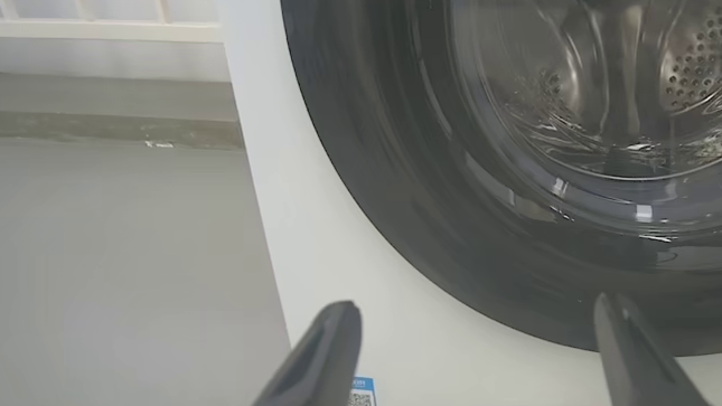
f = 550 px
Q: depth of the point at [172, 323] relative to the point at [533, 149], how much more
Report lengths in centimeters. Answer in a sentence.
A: Subtracting the depth of the point at [533, 149] from that of the point at [172, 323] gives 43.7 cm.
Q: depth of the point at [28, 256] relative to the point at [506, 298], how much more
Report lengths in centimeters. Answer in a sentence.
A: Subtracting the depth of the point at [506, 298] from that of the point at [28, 256] gives 60.1 cm.
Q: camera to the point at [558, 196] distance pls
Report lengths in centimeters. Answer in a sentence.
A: The point at [558, 196] appears at a camera distance of 37.7 cm.
